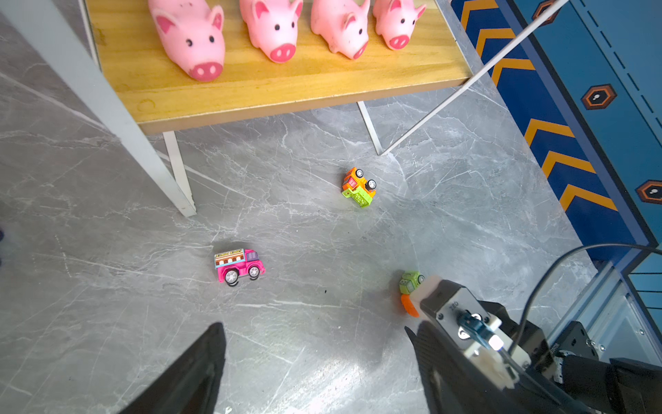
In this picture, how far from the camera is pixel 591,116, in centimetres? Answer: 48 centimetres
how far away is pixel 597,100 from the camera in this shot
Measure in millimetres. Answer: 463 millimetres
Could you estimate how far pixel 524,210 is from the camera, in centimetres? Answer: 46 centimetres
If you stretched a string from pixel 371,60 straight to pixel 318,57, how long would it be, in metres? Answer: 0.05 metres
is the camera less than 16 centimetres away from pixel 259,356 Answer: no
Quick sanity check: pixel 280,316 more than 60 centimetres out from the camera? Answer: no
